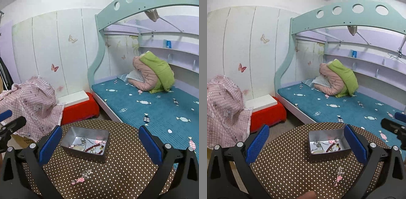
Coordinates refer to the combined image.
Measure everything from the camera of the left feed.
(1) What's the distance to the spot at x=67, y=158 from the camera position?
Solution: ~27.4 cm
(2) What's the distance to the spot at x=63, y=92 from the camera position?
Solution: ~147.8 cm
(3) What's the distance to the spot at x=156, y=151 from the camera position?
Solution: ~6.2 cm
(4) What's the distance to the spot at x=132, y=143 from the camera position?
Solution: ~30.2 cm
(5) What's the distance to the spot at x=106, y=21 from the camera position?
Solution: ~92.1 cm
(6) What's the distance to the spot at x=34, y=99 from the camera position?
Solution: ~79.0 cm
